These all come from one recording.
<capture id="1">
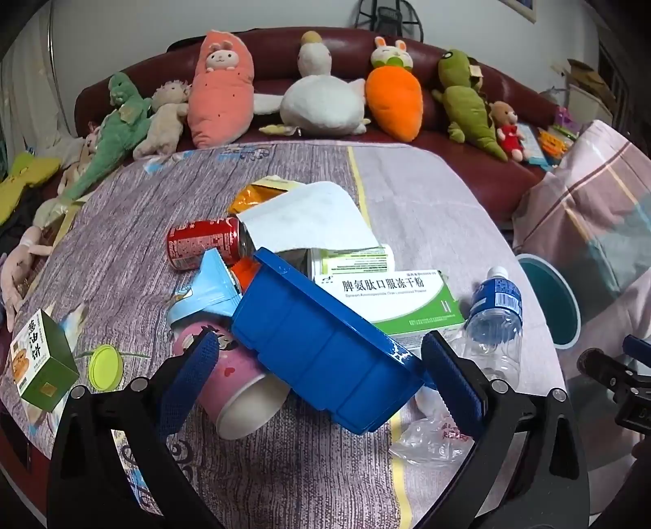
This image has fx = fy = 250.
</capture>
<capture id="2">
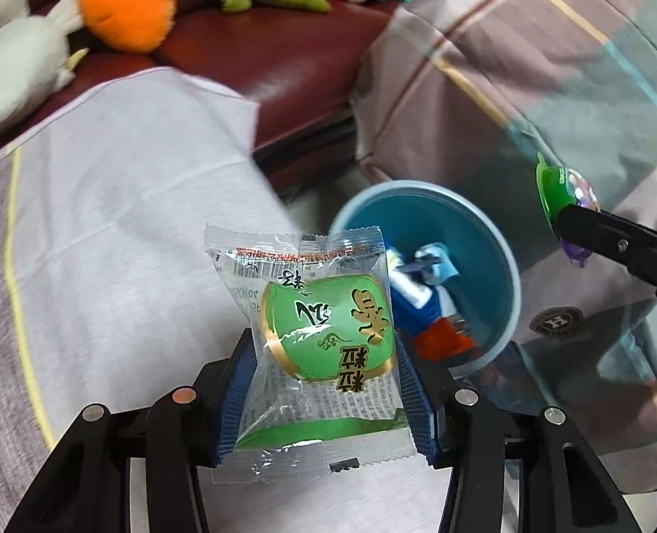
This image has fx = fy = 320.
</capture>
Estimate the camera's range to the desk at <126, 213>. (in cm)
23.1 centimetres
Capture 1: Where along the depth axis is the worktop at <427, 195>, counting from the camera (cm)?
41.8 centimetres
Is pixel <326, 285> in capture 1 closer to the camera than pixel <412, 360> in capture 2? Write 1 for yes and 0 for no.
0
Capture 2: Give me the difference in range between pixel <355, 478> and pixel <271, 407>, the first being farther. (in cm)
8.4 centimetres
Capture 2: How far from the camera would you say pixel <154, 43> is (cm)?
50.3 centimetres
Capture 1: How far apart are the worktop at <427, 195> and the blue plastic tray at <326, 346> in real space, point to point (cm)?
38.9 centimetres
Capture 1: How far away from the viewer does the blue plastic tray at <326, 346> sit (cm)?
12.8 centimetres
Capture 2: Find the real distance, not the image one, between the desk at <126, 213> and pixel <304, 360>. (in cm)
23.0 centimetres
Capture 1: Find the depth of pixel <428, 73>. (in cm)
80.0 centimetres
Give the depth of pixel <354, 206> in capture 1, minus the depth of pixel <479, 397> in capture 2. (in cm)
21.5 centimetres
